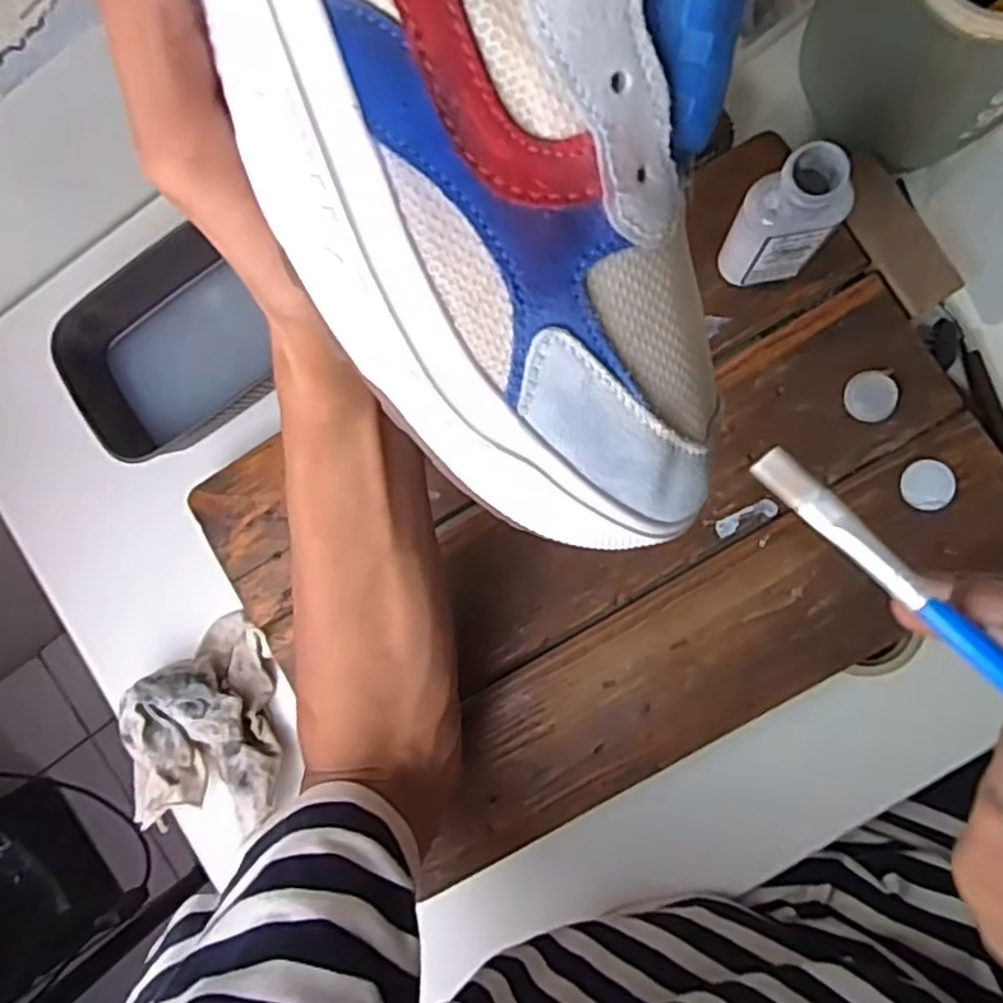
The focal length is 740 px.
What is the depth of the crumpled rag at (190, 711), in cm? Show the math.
Edges: (241, 612), (243, 836)
Physical size ~ 14.3 cm
Size in the image = sqrt((243 - 241)**2 + (836 - 612)**2) = 224 px
Distance = focal length * physical size / size in the image = 740 * 14.3 / 224 = 47.2 cm
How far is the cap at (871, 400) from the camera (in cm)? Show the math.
Edges: (842, 397), (900, 397)
Physical size ~ 3.2 cm
Size in the image = 900 - 842 = 58 px
Distance = focal length * physical size / size in the image = 740 * 3.2 / 58 = 40.8 cm
